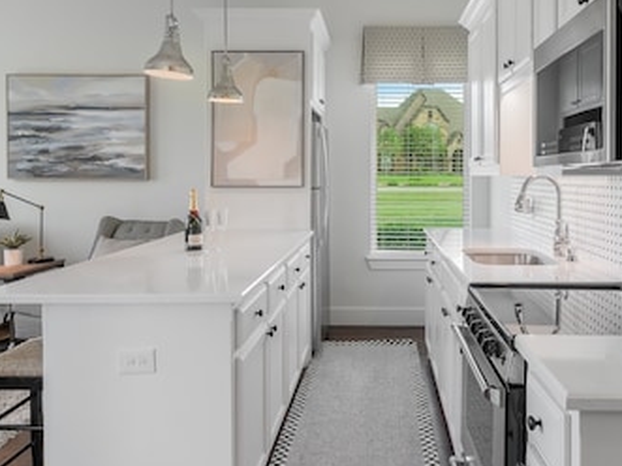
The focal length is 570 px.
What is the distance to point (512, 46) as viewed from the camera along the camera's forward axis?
2.55m

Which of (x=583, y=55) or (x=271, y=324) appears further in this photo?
(x=271, y=324)

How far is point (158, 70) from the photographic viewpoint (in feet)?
8.69

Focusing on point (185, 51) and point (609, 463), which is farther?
point (185, 51)

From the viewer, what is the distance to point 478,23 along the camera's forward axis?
11.2ft

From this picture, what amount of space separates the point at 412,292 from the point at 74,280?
10.7ft

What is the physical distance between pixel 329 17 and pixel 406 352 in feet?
9.12

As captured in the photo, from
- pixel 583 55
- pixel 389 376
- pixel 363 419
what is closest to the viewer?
pixel 583 55

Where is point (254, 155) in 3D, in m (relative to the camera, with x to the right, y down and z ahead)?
(-0.38, -0.56, 4.09)

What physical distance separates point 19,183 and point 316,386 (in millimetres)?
3381

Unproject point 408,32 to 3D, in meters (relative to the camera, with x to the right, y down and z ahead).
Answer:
(0.82, -1.67, 4.59)

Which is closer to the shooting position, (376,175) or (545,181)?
(545,181)

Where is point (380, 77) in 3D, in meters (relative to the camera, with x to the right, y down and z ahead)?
(0.59, -1.29, 4.63)

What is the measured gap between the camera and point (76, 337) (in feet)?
6.40

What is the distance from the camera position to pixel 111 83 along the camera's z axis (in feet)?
16.6

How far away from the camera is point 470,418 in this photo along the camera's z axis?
1888 mm

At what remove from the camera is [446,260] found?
2.67 meters

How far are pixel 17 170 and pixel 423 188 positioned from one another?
3511 mm

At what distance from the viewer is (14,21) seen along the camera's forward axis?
516 centimetres

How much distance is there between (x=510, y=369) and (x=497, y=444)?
229mm

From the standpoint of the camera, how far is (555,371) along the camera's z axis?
3.55ft

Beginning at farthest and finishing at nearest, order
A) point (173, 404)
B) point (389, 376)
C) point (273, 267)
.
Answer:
point (389, 376), point (273, 267), point (173, 404)

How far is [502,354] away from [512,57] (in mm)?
1657
